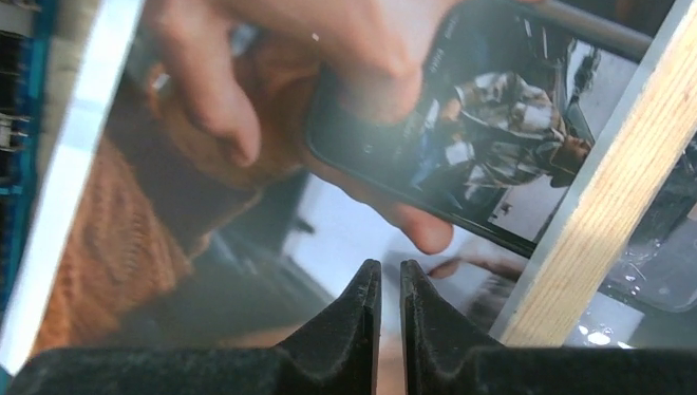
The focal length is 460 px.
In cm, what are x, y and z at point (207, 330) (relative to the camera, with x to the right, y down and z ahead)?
(-5.6, 5.3, 18.7)

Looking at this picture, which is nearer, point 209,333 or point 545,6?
point 545,6

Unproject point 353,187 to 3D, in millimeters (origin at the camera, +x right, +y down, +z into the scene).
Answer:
(2, -3, 157)

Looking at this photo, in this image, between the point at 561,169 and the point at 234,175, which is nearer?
the point at 561,169

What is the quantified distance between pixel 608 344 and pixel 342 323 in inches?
3.87

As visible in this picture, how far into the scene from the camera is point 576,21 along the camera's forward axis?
0.125m

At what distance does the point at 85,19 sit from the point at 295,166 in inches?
4.05

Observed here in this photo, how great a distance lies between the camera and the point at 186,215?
182 millimetres

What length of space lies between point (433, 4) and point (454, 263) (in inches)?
3.17

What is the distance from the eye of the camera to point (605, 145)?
0.359ft

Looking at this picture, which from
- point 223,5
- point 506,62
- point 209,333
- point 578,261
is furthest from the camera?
point 209,333

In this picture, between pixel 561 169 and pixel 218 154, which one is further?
pixel 218 154

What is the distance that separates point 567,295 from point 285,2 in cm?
12.6

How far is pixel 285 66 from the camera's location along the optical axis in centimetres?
15.9

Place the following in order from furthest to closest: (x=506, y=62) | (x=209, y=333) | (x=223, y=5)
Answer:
(x=209, y=333), (x=223, y=5), (x=506, y=62)

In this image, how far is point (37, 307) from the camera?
215 millimetres

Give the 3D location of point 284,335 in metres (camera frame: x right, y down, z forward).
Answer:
(-0.024, 0.052, 0.174)

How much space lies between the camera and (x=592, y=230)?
110 mm

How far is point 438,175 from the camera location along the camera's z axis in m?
0.145

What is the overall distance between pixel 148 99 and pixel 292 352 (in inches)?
5.42

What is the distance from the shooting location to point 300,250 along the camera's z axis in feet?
0.549

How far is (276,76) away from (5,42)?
0.343 ft

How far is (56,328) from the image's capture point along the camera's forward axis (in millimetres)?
214
